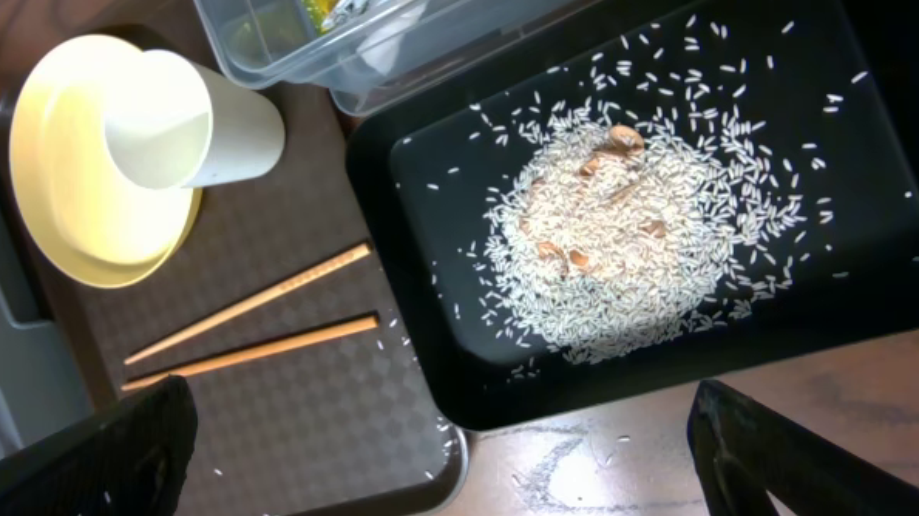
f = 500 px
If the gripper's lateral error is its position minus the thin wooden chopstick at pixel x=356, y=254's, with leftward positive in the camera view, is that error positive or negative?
negative

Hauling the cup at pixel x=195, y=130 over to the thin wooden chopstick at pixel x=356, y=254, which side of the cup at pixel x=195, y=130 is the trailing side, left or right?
left

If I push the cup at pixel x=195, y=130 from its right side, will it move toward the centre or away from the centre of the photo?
away from the centre

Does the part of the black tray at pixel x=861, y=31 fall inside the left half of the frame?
no

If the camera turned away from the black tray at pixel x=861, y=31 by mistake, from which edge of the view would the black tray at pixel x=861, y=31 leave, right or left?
right

